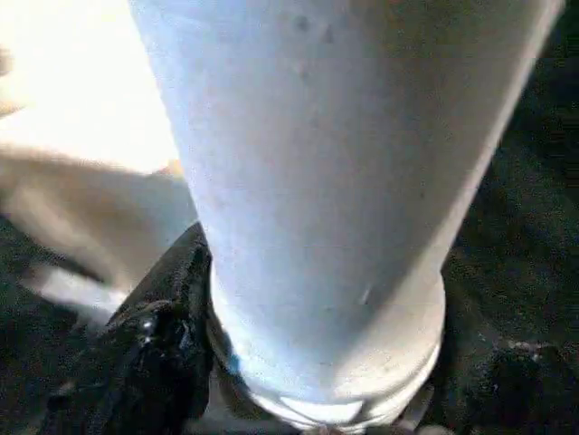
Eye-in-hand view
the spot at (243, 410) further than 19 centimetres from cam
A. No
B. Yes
A.
